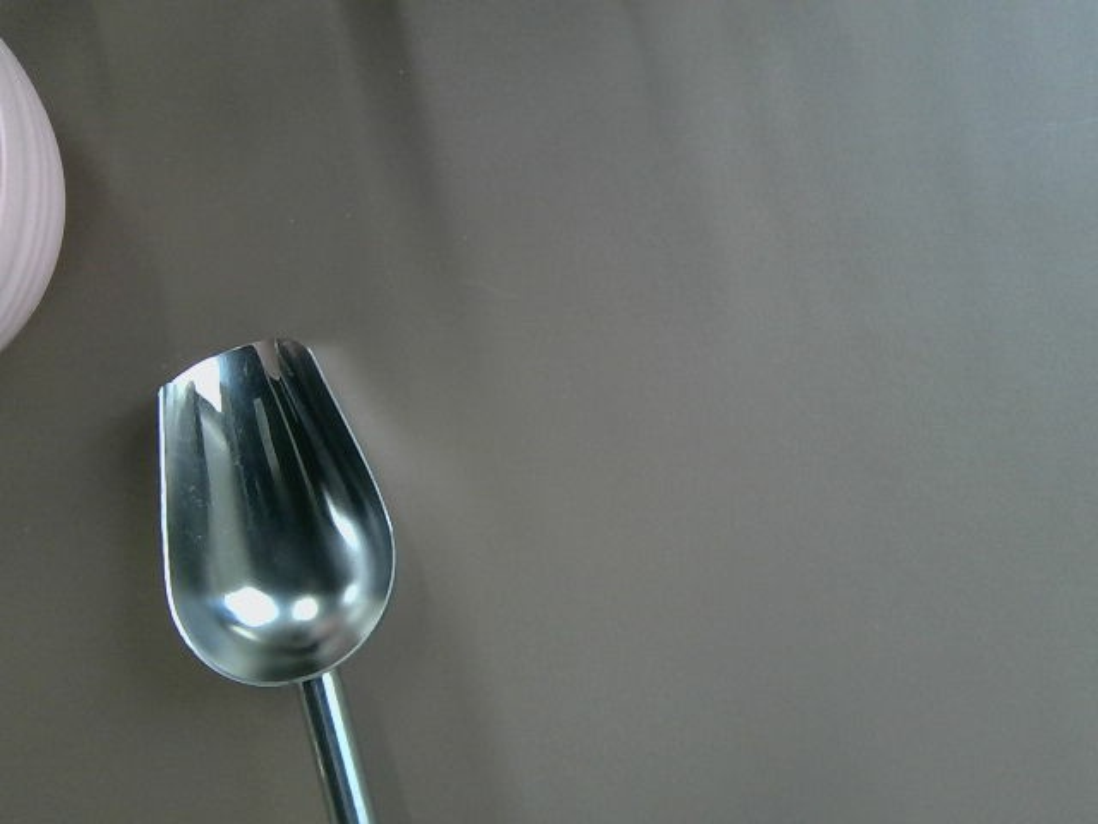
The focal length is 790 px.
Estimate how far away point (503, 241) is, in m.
0.365
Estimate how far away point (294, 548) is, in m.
0.344
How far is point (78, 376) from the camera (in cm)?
36.6
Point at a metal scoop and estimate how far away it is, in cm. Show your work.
Pixel: (277, 533)
Edges: (166, 585), (391, 580)
Span in the image = sqrt((391 - 166)^2 + (585 - 580)^2) = 225 px
Real span: about 9.5 cm
Depth = focal length * real span / span in the image = 790 * 9.5 / 225 = 33.4 cm
